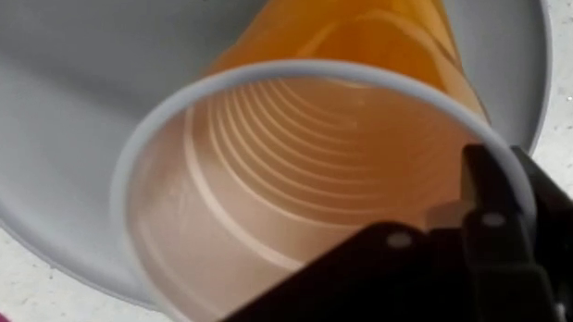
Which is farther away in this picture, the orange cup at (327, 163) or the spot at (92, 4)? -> spot at (92, 4)
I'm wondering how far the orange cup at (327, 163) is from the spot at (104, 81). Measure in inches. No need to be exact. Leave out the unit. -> 5
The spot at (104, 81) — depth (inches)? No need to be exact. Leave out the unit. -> 12
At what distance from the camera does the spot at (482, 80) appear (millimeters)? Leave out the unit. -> 289
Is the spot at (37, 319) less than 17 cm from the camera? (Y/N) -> N
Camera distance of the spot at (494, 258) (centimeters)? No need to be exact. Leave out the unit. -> 11
